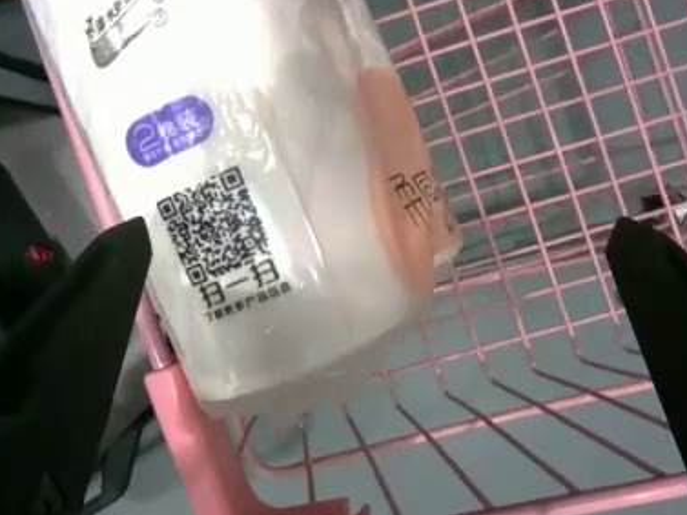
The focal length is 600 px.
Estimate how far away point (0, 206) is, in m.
0.690
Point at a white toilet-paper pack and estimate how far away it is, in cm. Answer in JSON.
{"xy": [212, 48], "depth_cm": 17.2}
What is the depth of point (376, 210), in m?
0.186
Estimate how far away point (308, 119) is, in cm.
18.0
